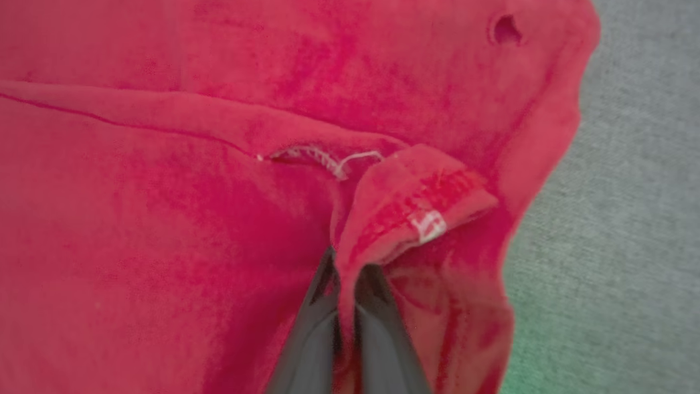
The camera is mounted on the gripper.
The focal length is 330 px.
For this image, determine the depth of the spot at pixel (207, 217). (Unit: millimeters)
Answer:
101 millimeters
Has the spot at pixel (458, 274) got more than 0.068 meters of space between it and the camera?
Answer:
yes
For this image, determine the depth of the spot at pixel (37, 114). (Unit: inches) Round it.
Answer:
4 inches
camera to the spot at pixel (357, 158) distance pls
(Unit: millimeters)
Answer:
97 millimeters
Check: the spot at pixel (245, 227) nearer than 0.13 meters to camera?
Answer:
yes
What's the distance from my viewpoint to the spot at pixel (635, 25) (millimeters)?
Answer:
118 millimeters
